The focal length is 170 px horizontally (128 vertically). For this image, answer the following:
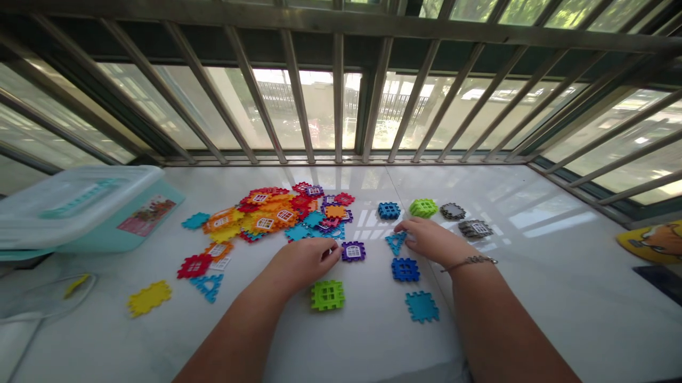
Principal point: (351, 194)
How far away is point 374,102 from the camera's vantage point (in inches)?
17.04

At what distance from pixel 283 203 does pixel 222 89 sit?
1.84 meters

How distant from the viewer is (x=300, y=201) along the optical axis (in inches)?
18.28

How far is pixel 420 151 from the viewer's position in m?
0.60

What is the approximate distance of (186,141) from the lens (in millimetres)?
684

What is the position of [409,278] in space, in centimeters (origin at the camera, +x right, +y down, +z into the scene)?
(11.4, 22.0, 32.6)

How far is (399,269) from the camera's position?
338mm

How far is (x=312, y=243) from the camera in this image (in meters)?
0.28

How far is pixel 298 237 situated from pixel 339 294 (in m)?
0.17

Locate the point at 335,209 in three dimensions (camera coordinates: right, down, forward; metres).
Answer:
(-0.044, 0.054, 0.438)

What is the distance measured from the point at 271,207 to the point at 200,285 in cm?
22.5

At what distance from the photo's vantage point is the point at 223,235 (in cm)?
37.4

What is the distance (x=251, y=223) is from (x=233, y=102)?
6.304 ft

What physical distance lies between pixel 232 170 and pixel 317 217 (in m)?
0.43

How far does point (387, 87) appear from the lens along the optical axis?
530.0cm

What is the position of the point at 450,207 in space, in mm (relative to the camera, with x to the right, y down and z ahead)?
(278, 50, 463)

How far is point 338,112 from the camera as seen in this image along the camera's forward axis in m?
0.45
